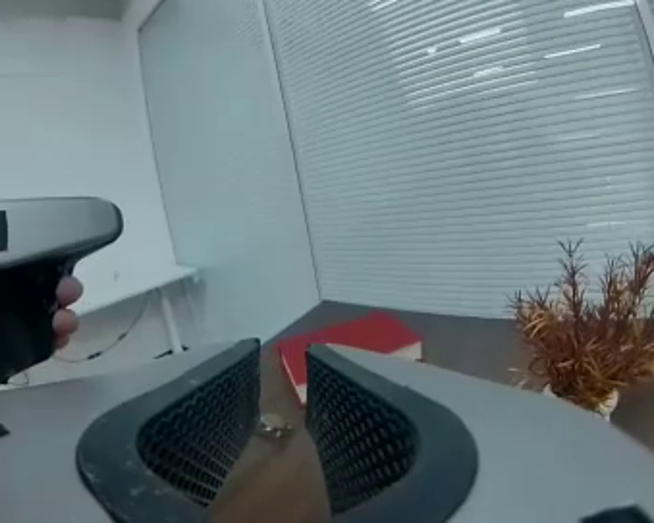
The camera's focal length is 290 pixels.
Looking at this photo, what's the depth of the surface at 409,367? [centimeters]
I'd say 9.6 centimeters.
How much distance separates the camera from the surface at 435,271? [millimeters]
About 841 millimeters.
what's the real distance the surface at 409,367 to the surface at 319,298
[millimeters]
Around 1030 millimeters, point to point.
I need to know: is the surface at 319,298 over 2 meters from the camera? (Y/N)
N
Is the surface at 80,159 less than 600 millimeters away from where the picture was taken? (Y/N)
N
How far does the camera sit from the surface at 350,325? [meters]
Close to 0.704 meters.
